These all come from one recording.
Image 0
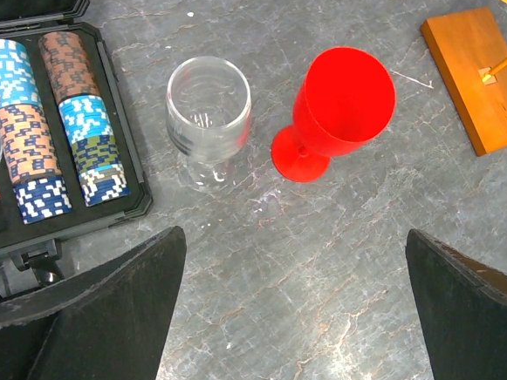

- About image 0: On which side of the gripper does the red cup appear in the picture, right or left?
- right
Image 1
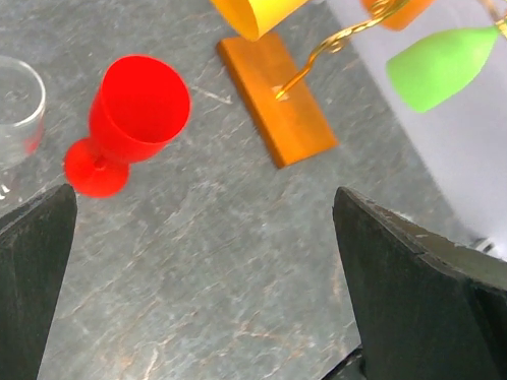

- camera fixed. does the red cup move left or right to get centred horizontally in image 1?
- right
